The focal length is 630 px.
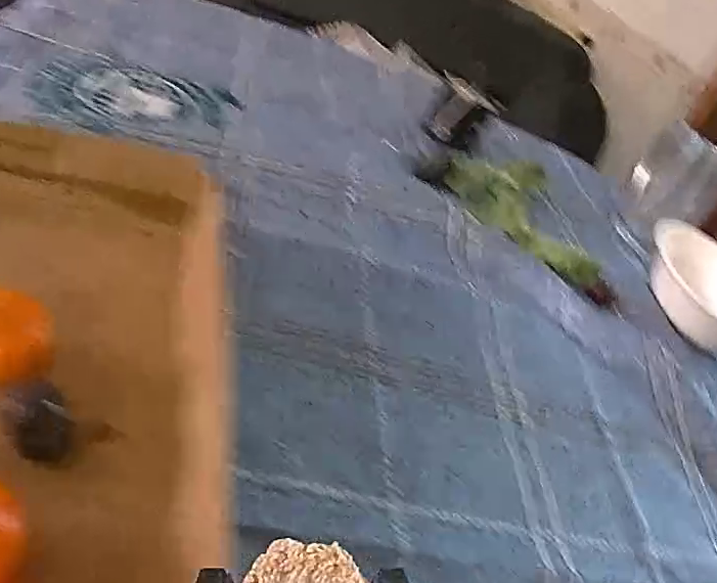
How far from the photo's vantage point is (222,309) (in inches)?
8.60

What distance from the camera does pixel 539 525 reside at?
26.0cm

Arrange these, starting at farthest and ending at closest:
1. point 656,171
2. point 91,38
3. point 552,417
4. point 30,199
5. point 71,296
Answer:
point 656,171, point 91,38, point 552,417, point 30,199, point 71,296

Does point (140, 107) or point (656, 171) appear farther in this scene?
point (656, 171)

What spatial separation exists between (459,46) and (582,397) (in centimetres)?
117.5

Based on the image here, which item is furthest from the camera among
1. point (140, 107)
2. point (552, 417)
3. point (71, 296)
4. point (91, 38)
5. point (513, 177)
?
point (513, 177)

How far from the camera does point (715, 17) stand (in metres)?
1.464

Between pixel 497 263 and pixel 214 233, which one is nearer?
pixel 214 233

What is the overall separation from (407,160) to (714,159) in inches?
13.76

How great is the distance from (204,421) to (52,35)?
0.420 m

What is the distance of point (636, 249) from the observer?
628mm

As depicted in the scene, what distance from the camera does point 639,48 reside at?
153.2 cm

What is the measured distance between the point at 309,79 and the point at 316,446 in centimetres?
44.4

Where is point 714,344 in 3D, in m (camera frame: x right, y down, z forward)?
(0.324, 0.032, 0.507)

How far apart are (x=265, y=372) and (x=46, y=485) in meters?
0.107

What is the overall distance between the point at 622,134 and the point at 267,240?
5.242 feet

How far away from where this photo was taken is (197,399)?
0.668ft

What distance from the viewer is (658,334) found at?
48.2 cm

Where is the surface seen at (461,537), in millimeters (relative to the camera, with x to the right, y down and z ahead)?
(42, 96, 234)

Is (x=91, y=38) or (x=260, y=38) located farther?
(x=260, y=38)

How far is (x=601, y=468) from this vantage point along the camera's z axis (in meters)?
0.314

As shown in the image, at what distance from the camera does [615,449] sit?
0.335m

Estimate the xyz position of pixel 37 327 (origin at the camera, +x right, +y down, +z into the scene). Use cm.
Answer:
(-10.8, 0.9, 19.4)
